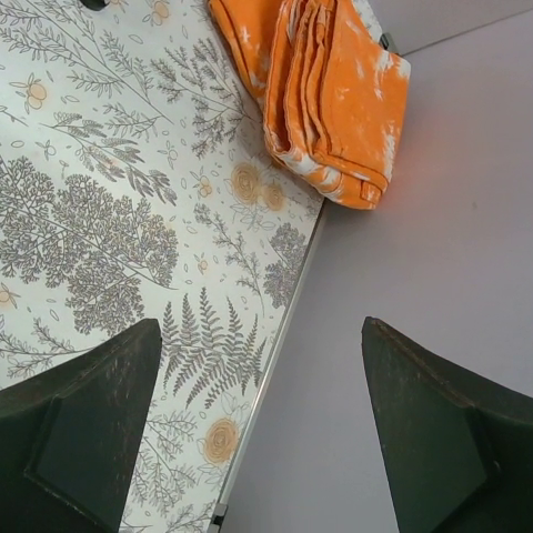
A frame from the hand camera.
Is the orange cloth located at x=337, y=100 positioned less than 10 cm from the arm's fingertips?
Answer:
No
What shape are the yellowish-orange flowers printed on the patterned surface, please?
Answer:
Roughly round
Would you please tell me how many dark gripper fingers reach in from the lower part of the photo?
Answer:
Two gripper fingers
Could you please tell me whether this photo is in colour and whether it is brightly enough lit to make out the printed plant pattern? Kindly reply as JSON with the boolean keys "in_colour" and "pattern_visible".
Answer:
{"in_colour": true, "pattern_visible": true}
